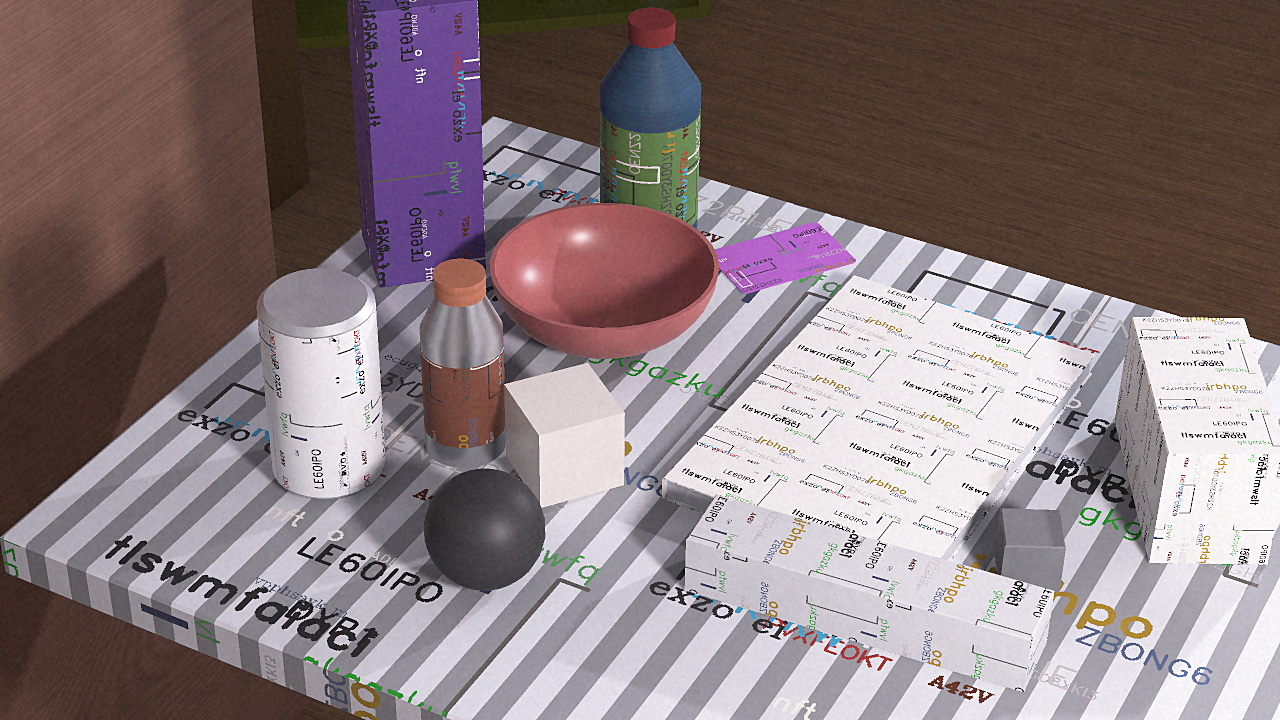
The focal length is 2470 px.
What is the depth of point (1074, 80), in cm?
321.5
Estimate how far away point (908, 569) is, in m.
1.323
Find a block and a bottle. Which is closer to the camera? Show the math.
Block: at (1030, 546), depth ≈ 134.8 cm
Bottle: at (651, 122), depth ≈ 157.1 cm
Compare the depths: 134.8 < 157.1
Closer to the camera: block
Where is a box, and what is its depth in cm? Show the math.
Position in the image: (869, 591)
Endpoints: (686, 539), (1045, 643)
Apparent size = √((1045 − 686)² + (643 − 539)²) = 374 px
Physical size ≈ 20.0 cm
Depth = focal length × physical size ÷ apparent size = 2470 × 20.0 ÷ 374 = 132.1 cm
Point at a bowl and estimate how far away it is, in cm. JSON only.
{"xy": [604, 278], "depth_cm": 160.0}
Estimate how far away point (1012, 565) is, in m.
1.355
